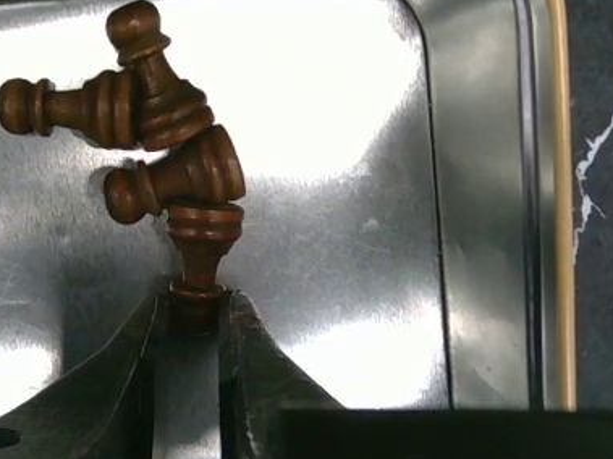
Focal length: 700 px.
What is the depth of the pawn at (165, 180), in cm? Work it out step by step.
Actual span ≈ 2.8 cm
Edge pixels: (106, 199), (237, 158)
Span in the image = sqrt((237 - 106)^2 + (199 - 158)^2) = 137 px
Depth = focal length * actual span / span in the image = 700 * 2.8 / 137 = 14.3 cm
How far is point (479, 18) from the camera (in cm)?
12.7
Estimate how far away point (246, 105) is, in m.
0.152
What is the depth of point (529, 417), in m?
0.034
